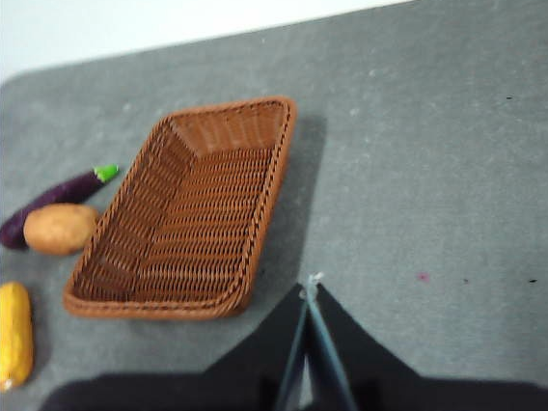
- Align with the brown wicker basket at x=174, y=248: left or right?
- Left.
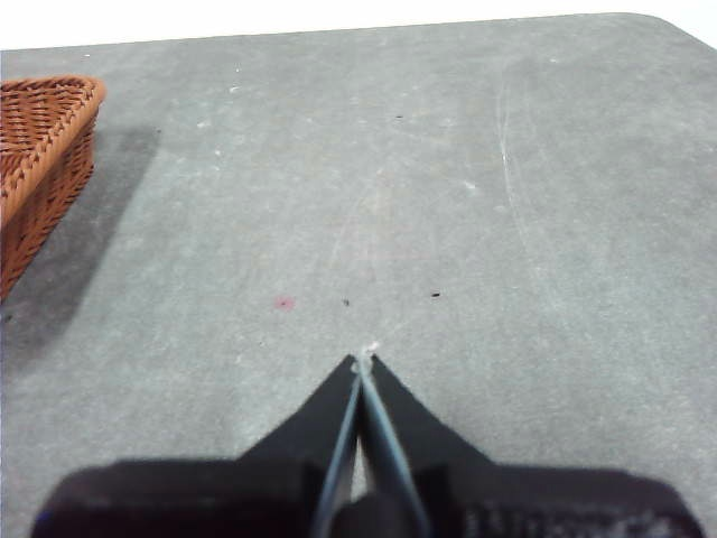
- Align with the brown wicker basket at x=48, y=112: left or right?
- Left.
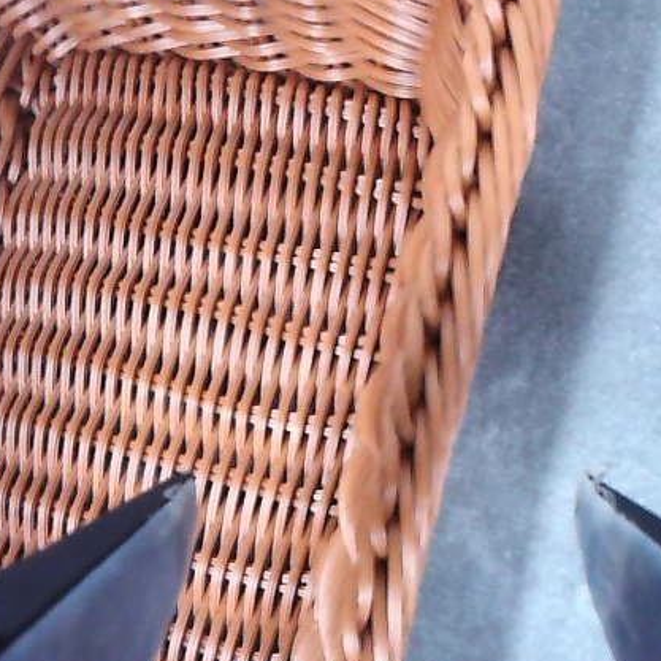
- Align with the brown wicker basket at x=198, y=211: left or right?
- Left.
